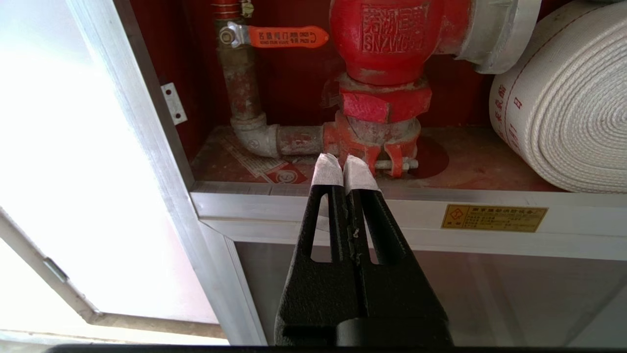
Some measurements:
camera depth of the rolled white hose = 27.7 centimetres.
the yellow label maximum length = 9.2 centimetres.
distance between the rolled white hose and the yellow label = 11.7 centimetres.
